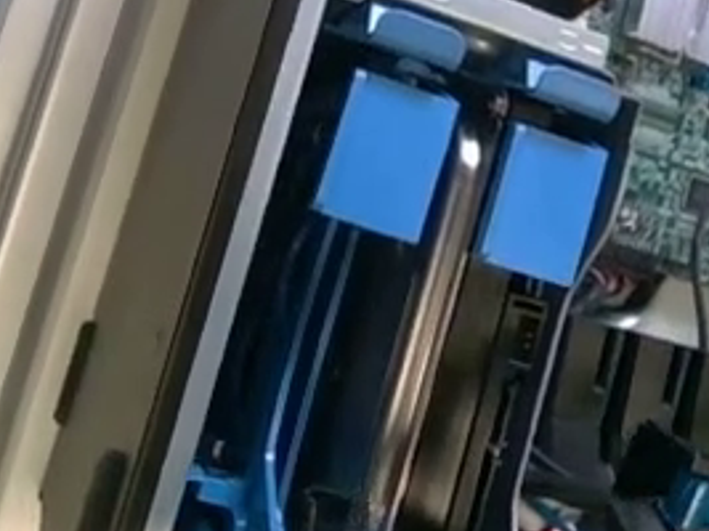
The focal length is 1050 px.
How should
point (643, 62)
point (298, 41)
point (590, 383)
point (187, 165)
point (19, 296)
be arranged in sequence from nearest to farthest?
1. point (298, 41)
2. point (187, 165)
3. point (590, 383)
4. point (19, 296)
5. point (643, 62)

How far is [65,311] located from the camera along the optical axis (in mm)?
330

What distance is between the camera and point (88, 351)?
11.92 inches

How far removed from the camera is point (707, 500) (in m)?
0.161

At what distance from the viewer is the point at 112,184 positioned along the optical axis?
330 mm

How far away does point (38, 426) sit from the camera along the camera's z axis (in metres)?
0.332

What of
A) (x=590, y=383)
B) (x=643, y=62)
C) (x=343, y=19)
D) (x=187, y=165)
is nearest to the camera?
(x=343, y=19)

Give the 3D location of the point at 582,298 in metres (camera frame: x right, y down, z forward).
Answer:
(0.073, 0.010, 0.335)

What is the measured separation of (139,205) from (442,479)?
12.8 cm

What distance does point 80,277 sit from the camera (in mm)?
330

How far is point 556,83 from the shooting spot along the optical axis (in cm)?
18.5

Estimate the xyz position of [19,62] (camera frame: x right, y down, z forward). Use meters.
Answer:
(-0.102, -0.062, 0.318)

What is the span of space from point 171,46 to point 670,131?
17.0cm

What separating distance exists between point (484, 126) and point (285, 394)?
0.065 m

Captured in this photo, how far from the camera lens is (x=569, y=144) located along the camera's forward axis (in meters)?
0.192

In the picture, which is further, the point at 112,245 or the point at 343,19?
the point at 112,245

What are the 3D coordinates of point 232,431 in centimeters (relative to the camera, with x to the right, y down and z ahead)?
(-2.4, 3.3, 21.8)

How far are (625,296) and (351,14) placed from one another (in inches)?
8.75

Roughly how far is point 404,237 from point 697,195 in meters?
0.206

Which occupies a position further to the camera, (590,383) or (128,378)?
(590,383)

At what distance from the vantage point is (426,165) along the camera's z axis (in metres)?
0.185

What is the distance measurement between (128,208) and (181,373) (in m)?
0.163
